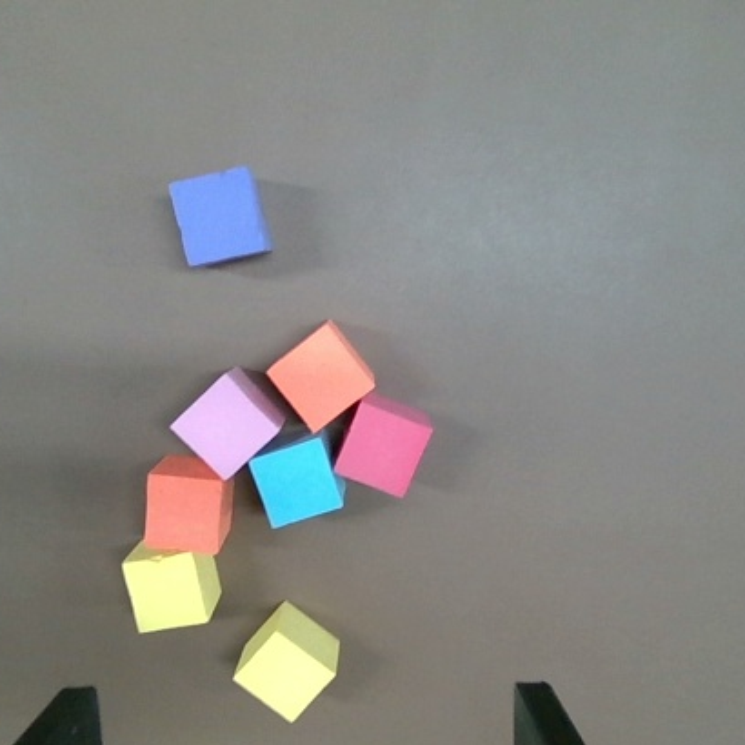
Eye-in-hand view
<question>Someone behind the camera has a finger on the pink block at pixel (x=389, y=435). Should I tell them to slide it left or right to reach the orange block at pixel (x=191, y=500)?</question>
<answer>left</answer>
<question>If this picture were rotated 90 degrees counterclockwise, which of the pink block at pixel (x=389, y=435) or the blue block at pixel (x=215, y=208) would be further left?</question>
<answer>the blue block</answer>
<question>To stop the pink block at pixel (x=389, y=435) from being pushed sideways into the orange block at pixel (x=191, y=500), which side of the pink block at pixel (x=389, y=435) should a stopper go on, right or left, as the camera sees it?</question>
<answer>left</answer>
